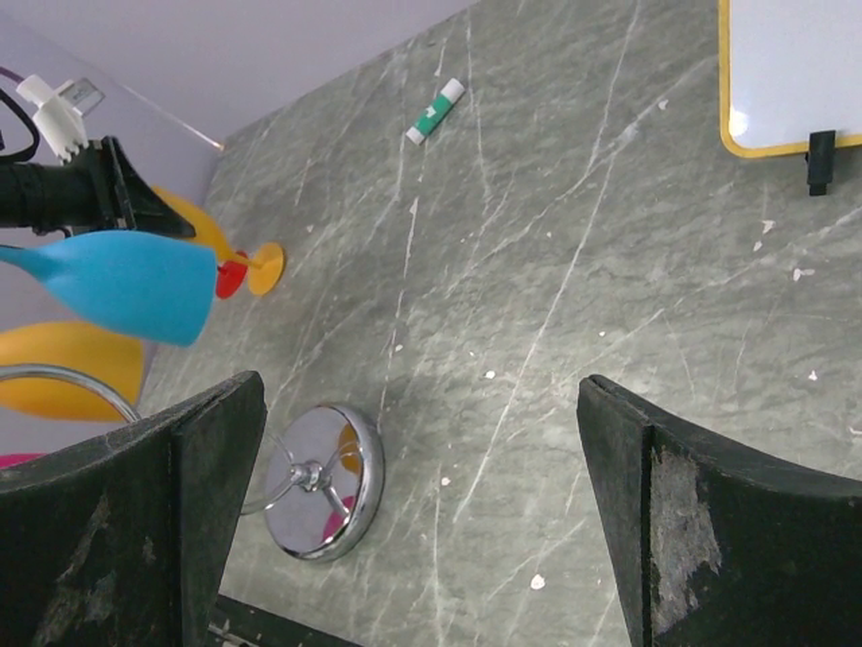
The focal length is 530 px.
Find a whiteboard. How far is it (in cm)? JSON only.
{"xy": [788, 53], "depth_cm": 32.5}
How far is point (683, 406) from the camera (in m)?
0.34
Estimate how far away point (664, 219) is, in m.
0.40
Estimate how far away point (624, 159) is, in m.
0.44
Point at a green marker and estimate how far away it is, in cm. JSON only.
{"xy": [453, 90], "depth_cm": 59.0}
